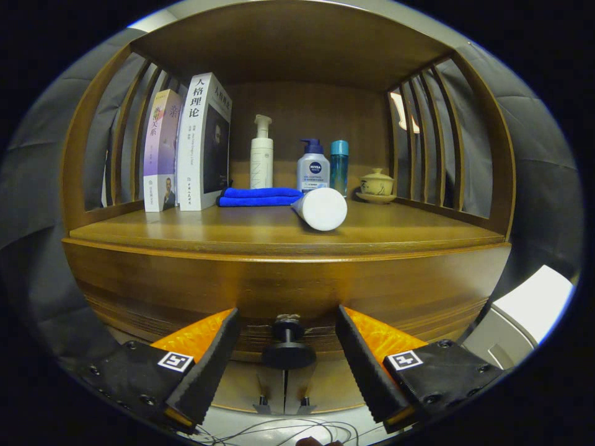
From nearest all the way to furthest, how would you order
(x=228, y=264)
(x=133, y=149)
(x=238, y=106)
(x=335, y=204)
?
1. (x=228, y=264)
2. (x=335, y=204)
3. (x=133, y=149)
4. (x=238, y=106)

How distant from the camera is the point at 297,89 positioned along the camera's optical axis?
1.364ft

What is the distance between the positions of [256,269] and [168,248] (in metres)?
0.07

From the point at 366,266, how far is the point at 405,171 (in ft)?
1.26

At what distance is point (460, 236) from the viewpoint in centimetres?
16.2

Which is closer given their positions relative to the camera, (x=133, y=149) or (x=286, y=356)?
(x=286, y=356)

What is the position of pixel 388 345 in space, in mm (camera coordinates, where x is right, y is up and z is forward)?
(50, -74, 81)

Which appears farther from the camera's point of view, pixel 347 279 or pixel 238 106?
pixel 238 106

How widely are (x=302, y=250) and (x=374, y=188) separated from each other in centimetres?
31.1

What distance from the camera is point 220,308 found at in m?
0.14

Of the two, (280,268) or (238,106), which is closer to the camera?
(280,268)

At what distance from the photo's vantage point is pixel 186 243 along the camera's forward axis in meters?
0.14

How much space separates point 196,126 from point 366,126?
0.41 meters

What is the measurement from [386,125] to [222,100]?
1.332 ft

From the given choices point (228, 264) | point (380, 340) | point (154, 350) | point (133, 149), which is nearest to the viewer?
point (154, 350)

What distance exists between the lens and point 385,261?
5.36 inches

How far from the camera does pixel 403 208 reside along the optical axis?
0.35m

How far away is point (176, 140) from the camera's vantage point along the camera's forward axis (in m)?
0.27

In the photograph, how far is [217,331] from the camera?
10.1cm

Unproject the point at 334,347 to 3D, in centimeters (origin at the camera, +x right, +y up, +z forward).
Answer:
(3.5, -12.5, 14.6)

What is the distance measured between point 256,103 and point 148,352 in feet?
1.80

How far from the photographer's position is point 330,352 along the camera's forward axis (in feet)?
0.48

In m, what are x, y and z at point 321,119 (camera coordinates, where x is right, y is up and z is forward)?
(0.062, 0.296, 0.441)
